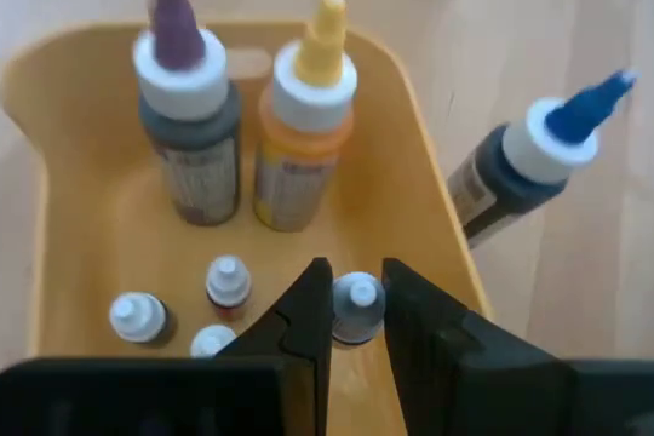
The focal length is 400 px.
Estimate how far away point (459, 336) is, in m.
0.07
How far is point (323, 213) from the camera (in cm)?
21.2
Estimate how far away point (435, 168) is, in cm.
13.9
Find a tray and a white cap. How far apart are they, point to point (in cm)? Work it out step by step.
Tray: at (116, 242), depth ~ 18.7 cm
White cap: at (187, 95), depth ~ 11.8 cm
Offset across the image ~ 7.4 cm
Depth offset = 18.7 - 11.8 = 6.9 cm
Total distance = sqrt(offset across the image**2 + depth offset**2) = sqrt(7.4**2 + 6.9**2) = 10.1 cm
